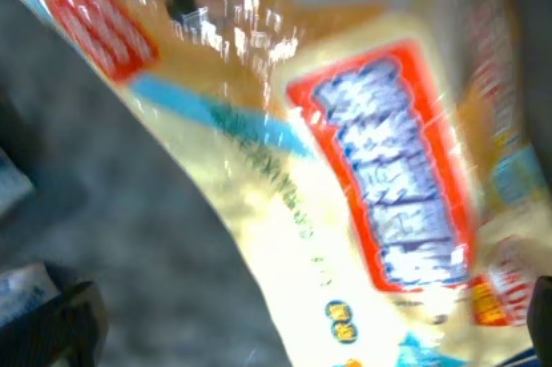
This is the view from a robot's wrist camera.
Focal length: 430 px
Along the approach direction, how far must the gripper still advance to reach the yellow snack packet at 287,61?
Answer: Approximately 88 mm.
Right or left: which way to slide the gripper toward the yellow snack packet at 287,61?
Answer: It's left for the yellow snack packet at 287,61.
